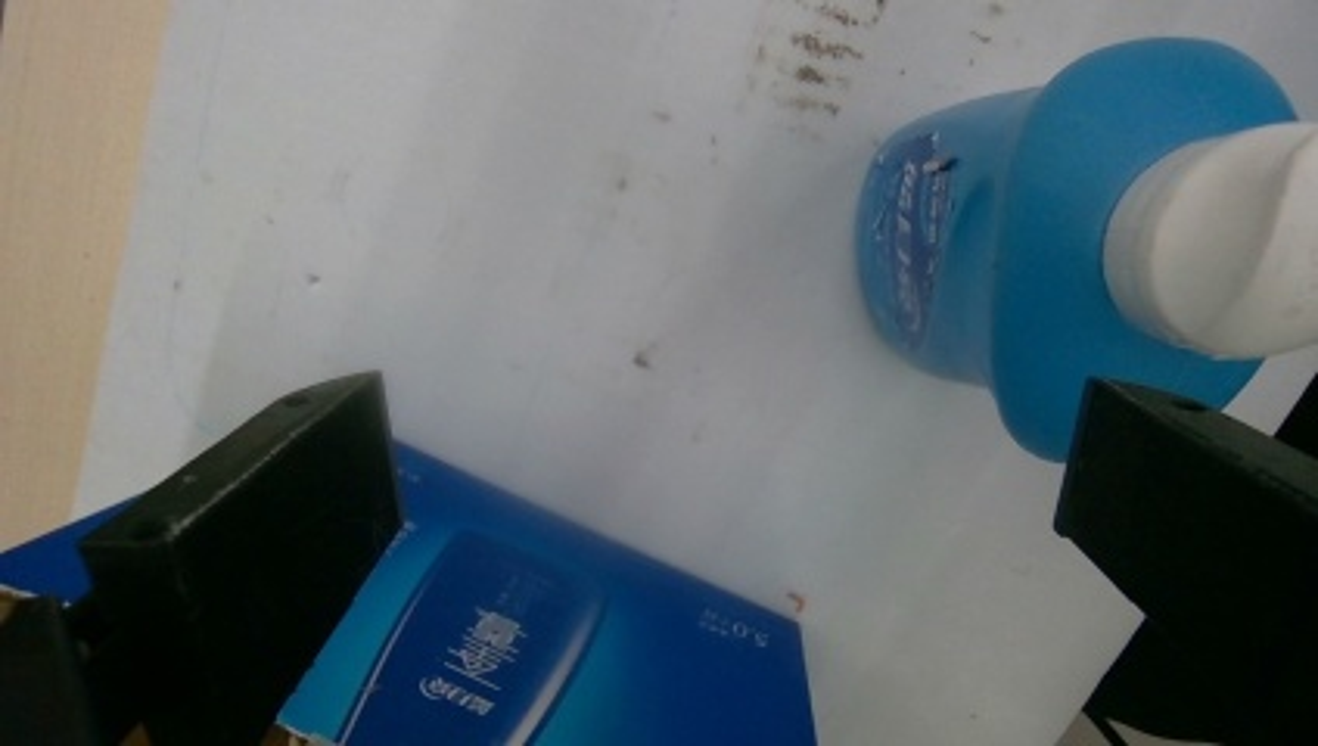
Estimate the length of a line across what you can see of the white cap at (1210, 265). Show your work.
Actual size ≈ 3.0 cm
Edges: (1210, 141), (1210, 352)
Size in the image = 352 − 141 = 211 px
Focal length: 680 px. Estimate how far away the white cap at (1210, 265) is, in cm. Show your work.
Distance from the camera = focal length × actual size ÷ size in the image = 680 × 3.0 ÷ 211 = 9.7 cm
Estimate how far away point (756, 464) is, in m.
0.307
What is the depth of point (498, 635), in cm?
22.7
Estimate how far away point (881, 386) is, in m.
0.293
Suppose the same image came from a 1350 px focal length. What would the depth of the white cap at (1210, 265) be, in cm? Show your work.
Distance from the camera = focal length × actual size ÷ size in the image = 1350 × 3.0 ÷ 211 = 19.2 cm
